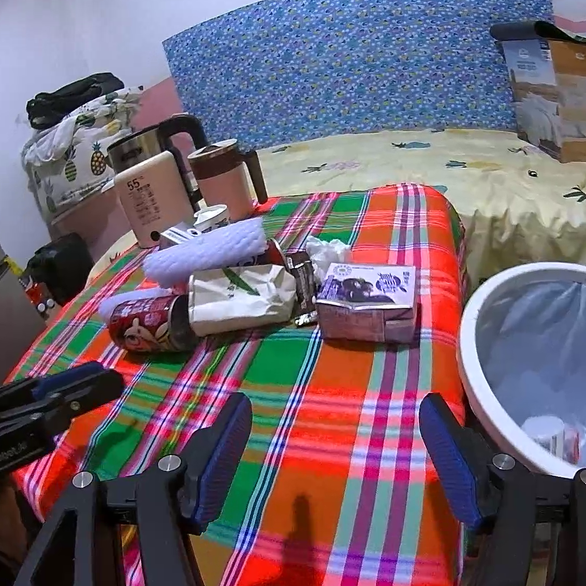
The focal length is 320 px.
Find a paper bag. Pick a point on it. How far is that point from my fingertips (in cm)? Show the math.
Where the fingertips would meet: at (333, 407), depth ≈ 12.9 cm
Paper bag: at (241, 297), depth ≈ 25.8 cm
Forward = object depth − fingertip depth = 25.8 − 12.9 = 12.9 cm
Right of the fingertips ≈ -7.6 cm
Down from the fingertips ≈ -5.5 cm
Distance = √(forward² + right² + down²) = √(12.9² + (-7.6)² + (-5.5)²) = 16.0 cm
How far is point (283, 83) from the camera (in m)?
1.167
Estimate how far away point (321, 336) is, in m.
0.250
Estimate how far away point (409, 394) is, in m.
0.196
